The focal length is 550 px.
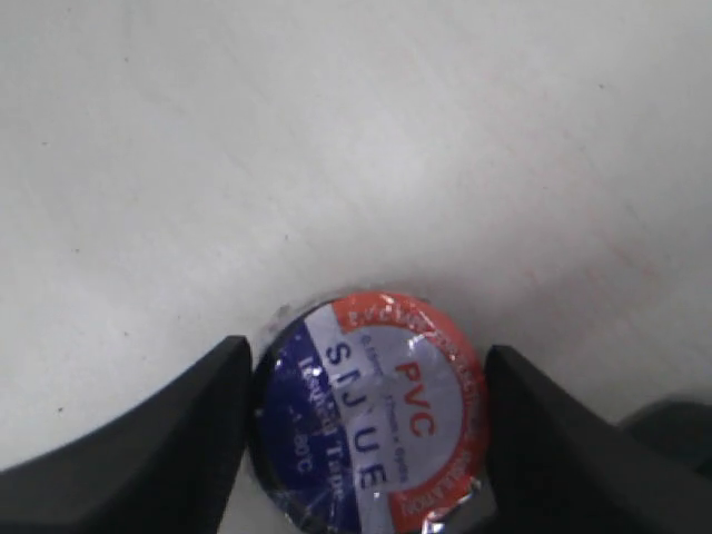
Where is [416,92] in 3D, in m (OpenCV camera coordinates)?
(0.016, -0.039, 0.141)

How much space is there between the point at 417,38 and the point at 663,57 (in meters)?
0.063

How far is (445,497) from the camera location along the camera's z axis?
104 mm

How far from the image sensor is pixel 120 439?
2.93 inches

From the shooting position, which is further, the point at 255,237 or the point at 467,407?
the point at 255,237

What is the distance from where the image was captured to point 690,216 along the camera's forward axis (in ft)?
0.457

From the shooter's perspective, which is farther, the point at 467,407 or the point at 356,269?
the point at 356,269

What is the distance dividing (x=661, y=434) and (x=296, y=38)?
0.420 feet

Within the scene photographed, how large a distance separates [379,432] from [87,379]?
3.18 inches

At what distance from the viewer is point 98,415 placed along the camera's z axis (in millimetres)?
140

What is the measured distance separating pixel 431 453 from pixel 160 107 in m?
0.105

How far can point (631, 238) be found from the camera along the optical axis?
5.49 inches

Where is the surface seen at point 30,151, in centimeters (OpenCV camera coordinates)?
(-8.3, -2.4, 14.2)

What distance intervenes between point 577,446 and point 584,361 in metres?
0.066

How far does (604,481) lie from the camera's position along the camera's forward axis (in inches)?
2.65

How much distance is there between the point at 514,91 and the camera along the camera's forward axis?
141 millimetres

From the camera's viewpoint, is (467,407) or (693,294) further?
(693,294)

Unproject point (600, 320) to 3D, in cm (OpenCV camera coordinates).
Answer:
(6.1, 1.9, 13.7)

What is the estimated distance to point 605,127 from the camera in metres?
0.141

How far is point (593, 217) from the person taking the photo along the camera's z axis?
14.0 cm

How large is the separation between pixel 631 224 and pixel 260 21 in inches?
4.23
